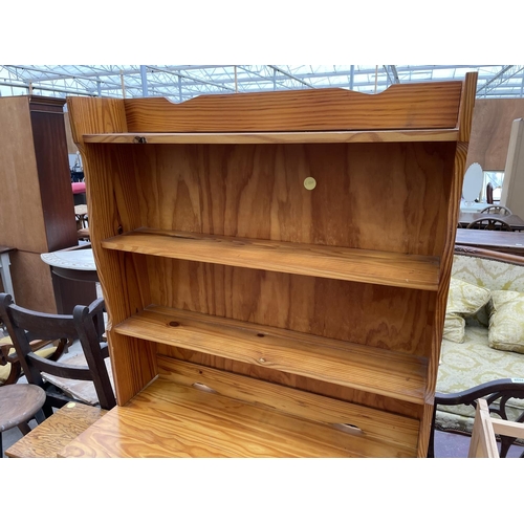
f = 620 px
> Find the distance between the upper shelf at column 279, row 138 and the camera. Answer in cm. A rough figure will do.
144 cm
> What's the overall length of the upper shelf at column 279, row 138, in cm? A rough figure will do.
86 cm
